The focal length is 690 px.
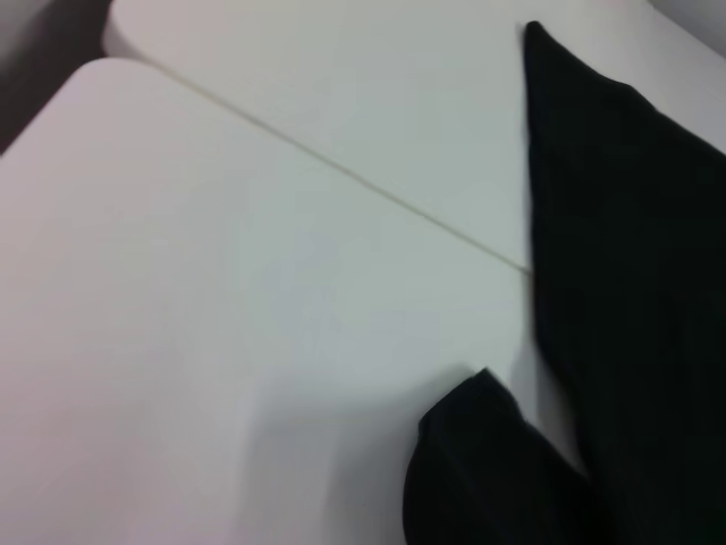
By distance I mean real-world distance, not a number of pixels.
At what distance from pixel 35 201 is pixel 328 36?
21.3 cm

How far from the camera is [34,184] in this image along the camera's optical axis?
238mm

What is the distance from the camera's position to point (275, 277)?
27.1 cm

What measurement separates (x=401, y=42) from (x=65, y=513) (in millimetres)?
338

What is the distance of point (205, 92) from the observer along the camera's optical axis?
0.31 meters

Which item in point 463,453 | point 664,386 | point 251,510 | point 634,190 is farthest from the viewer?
point 634,190

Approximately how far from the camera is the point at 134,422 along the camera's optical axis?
0.686ft

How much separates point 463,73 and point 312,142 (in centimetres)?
16.5

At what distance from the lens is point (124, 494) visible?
0.644 ft

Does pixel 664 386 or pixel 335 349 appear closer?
pixel 335 349

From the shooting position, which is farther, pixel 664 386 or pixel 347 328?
pixel 664 386

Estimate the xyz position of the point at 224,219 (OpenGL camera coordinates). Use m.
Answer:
(-0.052, 0.022, -0.274)

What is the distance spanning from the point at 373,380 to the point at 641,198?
0.932ft

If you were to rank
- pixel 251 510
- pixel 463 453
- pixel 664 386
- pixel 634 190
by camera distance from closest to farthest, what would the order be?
1. pixel 251 510
2. pixel 463 453
3. pixel 664 386
4. pixel 634 190

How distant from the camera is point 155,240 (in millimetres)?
251

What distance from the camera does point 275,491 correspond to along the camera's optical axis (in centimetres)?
22.0

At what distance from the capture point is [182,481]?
0.677 ft

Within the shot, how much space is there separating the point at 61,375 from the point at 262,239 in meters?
0.10

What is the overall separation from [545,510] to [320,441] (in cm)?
9.7

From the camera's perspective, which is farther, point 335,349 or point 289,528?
point 335,349

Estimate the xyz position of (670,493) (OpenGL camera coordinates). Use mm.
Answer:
(142, -98, -314)

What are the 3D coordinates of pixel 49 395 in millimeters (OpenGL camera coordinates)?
(-88, -34, -201)

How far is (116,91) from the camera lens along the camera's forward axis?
28.2 cm
